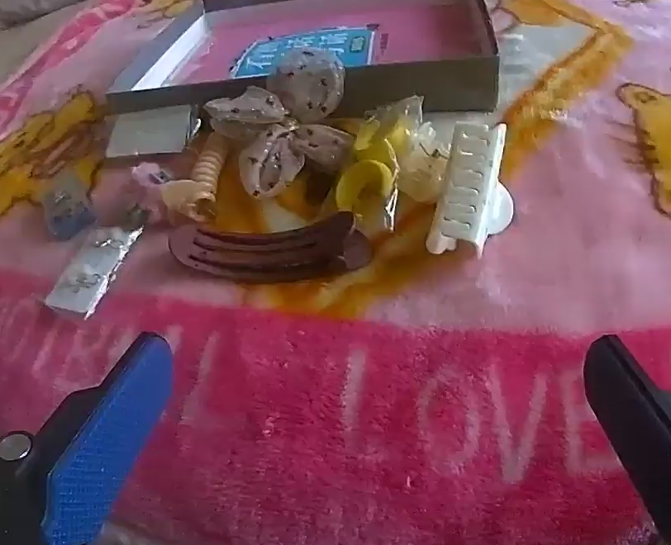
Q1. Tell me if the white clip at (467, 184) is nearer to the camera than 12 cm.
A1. No.

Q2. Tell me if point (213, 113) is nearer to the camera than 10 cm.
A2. No.

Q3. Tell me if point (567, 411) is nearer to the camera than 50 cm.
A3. Yes.

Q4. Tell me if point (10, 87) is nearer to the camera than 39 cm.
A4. No.

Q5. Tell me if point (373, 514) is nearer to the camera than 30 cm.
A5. Yes.

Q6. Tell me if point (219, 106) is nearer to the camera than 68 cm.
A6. Yes.

